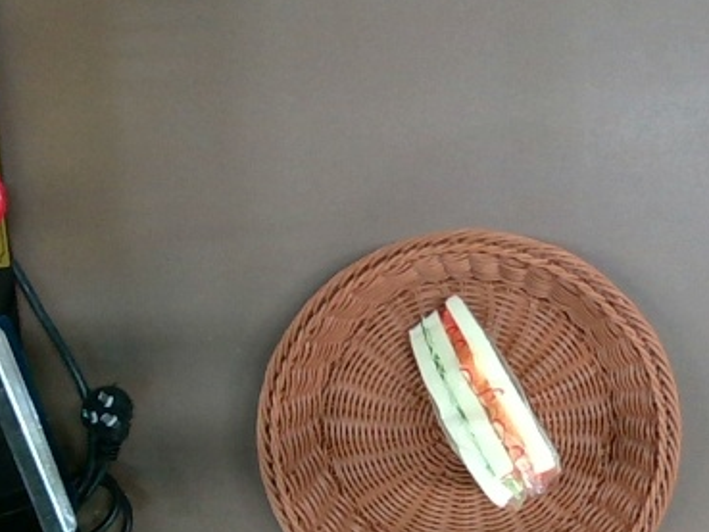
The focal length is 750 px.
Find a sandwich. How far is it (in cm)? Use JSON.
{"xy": [483, 404], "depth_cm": 47.0}
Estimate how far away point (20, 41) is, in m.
0.535
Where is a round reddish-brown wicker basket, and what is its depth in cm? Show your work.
Position in the image: (348, 484)
Edge pixels: (258, 434), (681, 434)
Size in pixels = 681 - 258 = 423 px
Physical size ≈ 29.2 cm
Depth = focal length * physical size / size in pixels = 750 * 29.2 / 423 = 51.8 cm
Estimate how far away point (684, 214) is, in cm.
54.4
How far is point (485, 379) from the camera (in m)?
0.478
